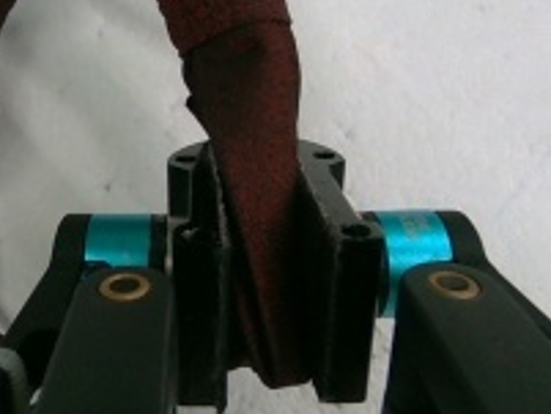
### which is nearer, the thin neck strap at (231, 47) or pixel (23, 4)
The thin neck strap at (231, 47).

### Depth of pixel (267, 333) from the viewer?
3.6 inches.

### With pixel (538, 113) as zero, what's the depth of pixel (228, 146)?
-3.2 inches.

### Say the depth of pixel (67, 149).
5.5 inches.

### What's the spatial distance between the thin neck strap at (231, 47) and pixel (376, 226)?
1.3 inches.

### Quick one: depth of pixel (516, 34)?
6.9 inches.

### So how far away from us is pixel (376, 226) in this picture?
3.2 inches.

